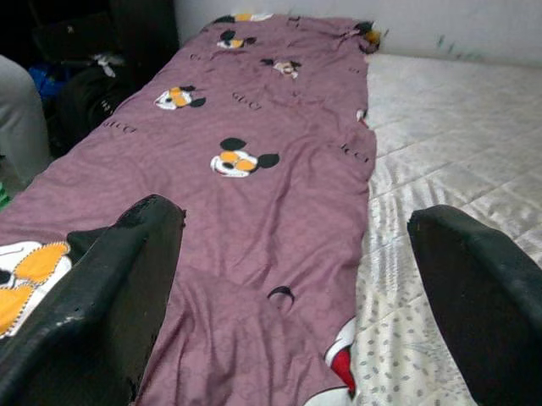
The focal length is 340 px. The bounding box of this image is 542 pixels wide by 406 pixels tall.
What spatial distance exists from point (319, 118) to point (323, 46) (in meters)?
0.452

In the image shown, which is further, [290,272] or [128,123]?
[128,123]

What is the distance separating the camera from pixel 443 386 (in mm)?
393

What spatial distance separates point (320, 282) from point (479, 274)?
1.305 ft

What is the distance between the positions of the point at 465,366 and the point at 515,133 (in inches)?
37.08

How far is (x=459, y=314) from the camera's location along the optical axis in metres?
0.078

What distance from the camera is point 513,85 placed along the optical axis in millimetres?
1025

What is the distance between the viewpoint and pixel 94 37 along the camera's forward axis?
3.472ft

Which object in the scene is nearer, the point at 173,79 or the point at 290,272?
the point at 290,272

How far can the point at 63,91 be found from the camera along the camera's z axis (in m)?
1.023

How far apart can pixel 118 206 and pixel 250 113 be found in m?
0.386

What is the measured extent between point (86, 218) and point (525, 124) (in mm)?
1001

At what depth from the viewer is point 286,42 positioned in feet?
3.693

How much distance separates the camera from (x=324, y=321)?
41.4 centimetres

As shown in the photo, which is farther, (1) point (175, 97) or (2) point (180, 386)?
(1) point (175, 97)

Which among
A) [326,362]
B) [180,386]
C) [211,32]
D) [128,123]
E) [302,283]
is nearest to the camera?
[180,386]

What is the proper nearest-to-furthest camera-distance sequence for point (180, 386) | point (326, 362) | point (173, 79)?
point (180, 386) < point (326, 362) < point (173, 79)

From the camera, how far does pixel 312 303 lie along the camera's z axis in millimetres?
435

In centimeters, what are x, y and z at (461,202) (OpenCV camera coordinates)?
(34.9, 0.3, 62.9)

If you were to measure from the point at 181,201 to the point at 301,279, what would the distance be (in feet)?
0.836

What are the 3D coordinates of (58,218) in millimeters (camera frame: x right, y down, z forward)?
(-349, 29, 567)

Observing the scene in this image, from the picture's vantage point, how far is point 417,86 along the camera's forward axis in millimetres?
1010

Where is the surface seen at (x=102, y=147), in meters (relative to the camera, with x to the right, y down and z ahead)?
(-0.356, -0.112, 0.730)
